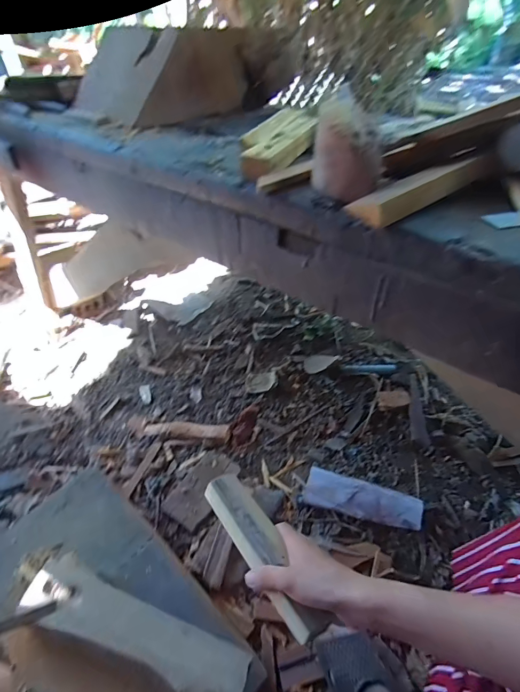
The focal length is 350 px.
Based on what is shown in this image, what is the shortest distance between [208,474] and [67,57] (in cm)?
235.0

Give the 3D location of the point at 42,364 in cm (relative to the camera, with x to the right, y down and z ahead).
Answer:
(-66.3, 5.8, 106.6)

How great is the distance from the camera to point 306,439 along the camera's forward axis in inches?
34.06

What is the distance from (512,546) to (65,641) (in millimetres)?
519

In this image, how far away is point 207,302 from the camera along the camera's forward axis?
51.60 inches

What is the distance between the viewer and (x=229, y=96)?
32.71 inches

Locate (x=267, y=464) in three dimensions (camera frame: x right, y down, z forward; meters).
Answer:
(0.017, 0.278, 0.822)

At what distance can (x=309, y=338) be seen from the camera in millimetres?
1101

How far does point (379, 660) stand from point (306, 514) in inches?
9.79

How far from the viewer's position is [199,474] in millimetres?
762

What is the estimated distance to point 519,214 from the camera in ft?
1.282

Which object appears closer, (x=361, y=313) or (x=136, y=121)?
(x=361, y=313)

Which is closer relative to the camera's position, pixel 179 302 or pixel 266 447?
pixel 266 447

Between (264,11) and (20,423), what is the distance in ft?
8.278

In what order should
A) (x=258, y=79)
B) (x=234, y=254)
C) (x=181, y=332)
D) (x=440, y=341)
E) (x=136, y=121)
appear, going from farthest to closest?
(x=181, y=332), (x=258, y=79), (x=136, y=121), (x=234, y=254), (x=440, y=341)

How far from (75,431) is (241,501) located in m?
0.634

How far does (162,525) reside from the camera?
28.12 inches

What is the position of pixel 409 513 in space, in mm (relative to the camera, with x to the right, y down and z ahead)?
(294, 330, 689)

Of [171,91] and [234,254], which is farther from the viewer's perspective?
[171,91]

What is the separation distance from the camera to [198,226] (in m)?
0.563

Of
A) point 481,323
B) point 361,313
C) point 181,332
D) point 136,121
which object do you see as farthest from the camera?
point 181,332

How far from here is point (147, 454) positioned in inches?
32.76

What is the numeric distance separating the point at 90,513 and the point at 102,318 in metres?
0.793
